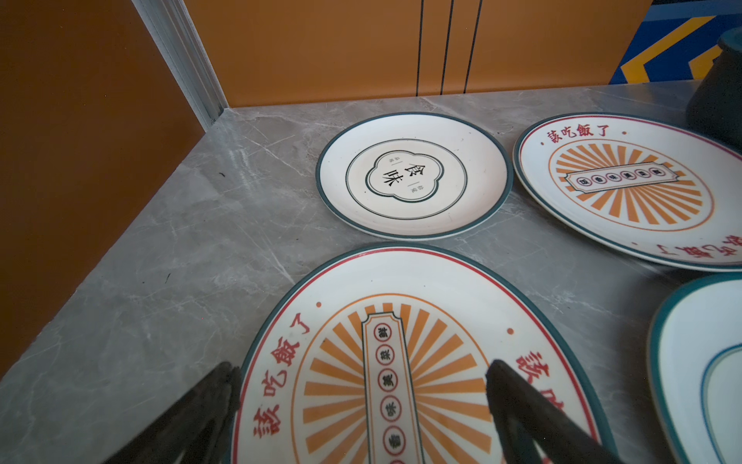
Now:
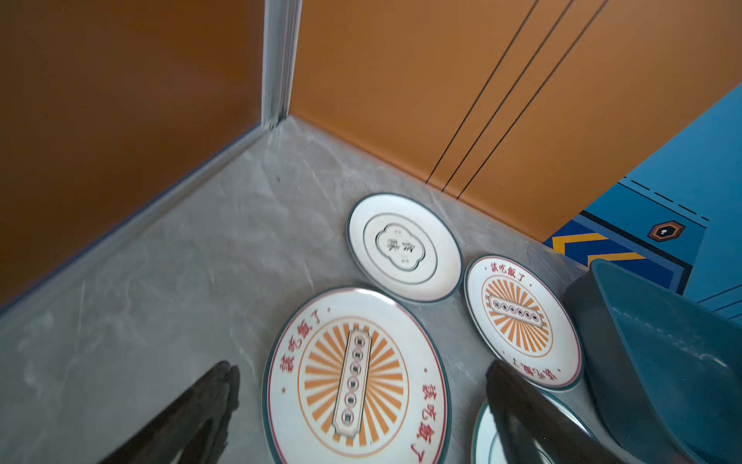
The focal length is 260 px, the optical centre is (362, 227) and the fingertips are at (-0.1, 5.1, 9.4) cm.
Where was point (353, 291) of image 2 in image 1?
[347, 262]
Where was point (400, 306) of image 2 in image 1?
[429, 250]
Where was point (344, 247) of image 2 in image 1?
[325, 211]
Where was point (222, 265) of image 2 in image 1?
[160, 309]
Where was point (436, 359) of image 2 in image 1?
[520, 304]
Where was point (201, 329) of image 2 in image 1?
[135, 416]
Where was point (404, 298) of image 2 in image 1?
[433, 236]
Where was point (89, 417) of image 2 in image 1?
out of view
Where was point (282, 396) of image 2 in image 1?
out of view
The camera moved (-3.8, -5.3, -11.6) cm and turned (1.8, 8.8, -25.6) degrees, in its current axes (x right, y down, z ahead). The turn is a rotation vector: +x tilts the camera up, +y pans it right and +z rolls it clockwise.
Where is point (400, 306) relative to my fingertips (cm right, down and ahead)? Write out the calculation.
Same point in image 1: (429, 250)
Lens distortion: small, but non-square pixels can throw off triangulation
Depth ≈ 31.0 cm
Right of the camera ≈ 4.6 cm
Down from the camera ≈ 8.8 cm
From the fingertips = (right, down, depth) − fingertips = (4.6, 8.8, 31.0) − (-0.1, 5.1, 9.4) = (4.7, 3.7, 21.6) cm
Between the fingers? no
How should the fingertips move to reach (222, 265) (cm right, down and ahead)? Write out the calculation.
Same point in image 1: (160, 309)
Lens distortion: small
With the camera's turn undone = (160, 309) rotated by (-1.8, -8.8, 25.6) degrees = (65, 210)
Disparity in x = 65 − 222 = -157 px
Pixels from centre = 65 − 362 = -297 px
Depth = (focal length × move right − pixels from centre × move ahead) ÷ disparity = (260 × (-3.8) − (-297) × (-11.6)) ÷ (-157) = (-988 − 3445.2) ÷ (-157) = -4433.2 ÷ (-157) = 28.2 cm
Right of the camera ≈ -15.1 cm
Down from the camera ≈ 3.8 cm
From the fingertips = (right, down, depth) − fingertips = (-15.1, 3.8, 28.2) − (-0.1, 5.1, 9.4) = (-15.0, -1.3, 18.8) cm
Between the fingers? no
